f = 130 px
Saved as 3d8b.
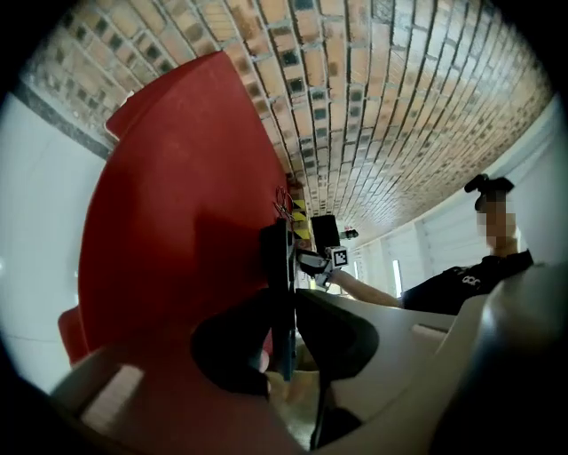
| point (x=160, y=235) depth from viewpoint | 7.8 cm |
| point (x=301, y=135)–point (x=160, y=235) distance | 52.7 cm |
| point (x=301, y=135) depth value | 44.9 cm |
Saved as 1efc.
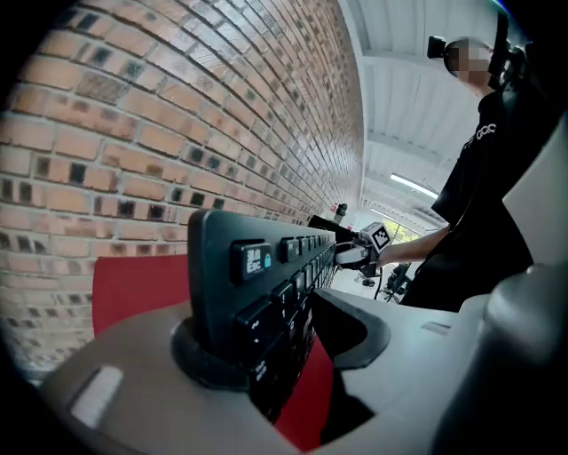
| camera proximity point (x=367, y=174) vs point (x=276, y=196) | Point (x=276, y=196) |
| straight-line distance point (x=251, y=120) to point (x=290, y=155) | 28.0 cm |
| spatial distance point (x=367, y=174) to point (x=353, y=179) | 164.2 cm |
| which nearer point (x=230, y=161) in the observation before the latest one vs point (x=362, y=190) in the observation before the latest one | Point (x=230, y=161) in the observation before the latest one |
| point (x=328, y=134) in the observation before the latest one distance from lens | 44.3 cm |
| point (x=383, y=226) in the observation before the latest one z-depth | 196.9 cm |
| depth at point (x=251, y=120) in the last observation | 37.8 cm |
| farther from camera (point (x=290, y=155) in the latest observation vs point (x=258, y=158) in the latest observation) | Point (x=290, y=155) in the latest observation |
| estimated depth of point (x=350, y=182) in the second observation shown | 207.8 cm |
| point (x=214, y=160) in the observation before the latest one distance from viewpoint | 15.1 cm |
